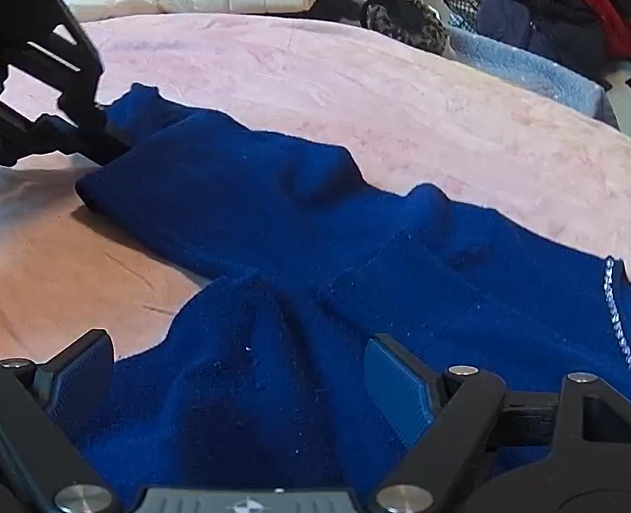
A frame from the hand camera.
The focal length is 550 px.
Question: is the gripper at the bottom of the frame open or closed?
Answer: It's open, with the two jaws spread well apart.

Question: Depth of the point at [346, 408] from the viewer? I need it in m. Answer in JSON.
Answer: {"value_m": 0.200}

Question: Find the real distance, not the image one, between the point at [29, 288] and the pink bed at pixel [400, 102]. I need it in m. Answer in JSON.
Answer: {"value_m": 0.419}

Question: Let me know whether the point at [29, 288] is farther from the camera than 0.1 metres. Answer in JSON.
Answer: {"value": true}

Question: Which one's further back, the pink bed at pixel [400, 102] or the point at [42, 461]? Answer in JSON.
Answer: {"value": "pink bed at pixel [400, 102]"}

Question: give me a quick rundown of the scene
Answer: A blue garment with a sparkly trim is spread out on a pink cloth-covered surface. The wrist gripper's jaws are over it in the foreground, and another black gripper is at the garment's far left end. Some other fabric items and a light blue fuzzy item are in the background.

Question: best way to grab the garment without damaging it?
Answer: Pinch a fabric edge gently, avoid the beading.

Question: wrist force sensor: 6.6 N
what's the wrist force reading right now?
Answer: The wrist force sensor reads 6.6 N.

